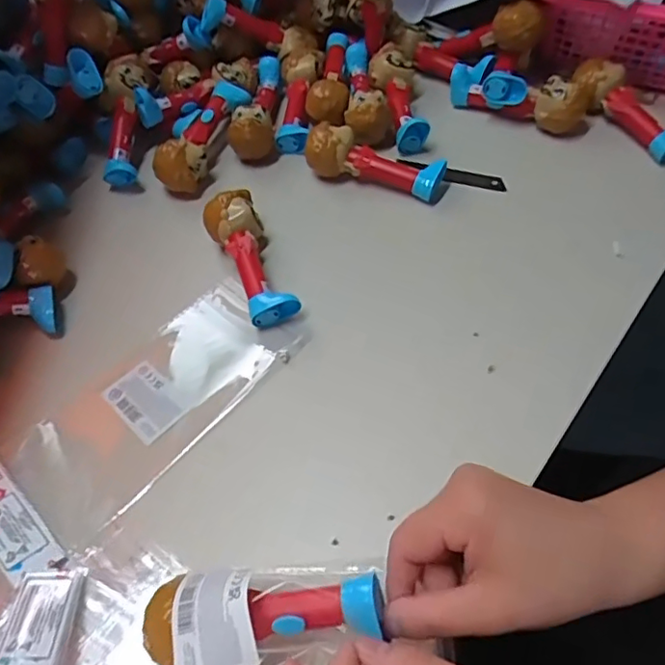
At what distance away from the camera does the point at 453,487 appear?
28.3 cm

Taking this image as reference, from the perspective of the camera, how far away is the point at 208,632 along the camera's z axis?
0.267 meters

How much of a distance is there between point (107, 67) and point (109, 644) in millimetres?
480

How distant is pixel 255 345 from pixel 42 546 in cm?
18.5

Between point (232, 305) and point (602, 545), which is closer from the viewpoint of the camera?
point (602, 545)

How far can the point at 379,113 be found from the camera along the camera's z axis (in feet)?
1.681

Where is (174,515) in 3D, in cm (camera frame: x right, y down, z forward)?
(-10.0, 11.5, 35.8)

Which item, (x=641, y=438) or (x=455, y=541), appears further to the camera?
(x=641, y=438)

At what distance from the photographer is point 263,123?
51.5 cm

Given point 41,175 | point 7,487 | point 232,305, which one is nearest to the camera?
point 7,487

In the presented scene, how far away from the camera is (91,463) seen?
0.380 meters

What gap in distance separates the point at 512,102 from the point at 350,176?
16.6cm

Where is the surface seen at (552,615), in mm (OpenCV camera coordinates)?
(102, 131, 262)

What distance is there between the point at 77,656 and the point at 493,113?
1.782 feet

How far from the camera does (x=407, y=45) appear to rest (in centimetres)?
58.1

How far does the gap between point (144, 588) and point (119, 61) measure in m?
0.459

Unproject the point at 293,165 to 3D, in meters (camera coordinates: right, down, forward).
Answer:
(-0.036, -0.156, 0.528)

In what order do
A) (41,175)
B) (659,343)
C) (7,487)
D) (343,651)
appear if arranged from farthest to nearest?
(659,343), (41,175), (7,487), (343,651)

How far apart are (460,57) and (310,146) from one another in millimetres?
211

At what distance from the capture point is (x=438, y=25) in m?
0.589

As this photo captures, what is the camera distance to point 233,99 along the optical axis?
54.3 cm

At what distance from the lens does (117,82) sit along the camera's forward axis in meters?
0.521

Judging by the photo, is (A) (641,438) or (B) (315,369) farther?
(A) (641,438)
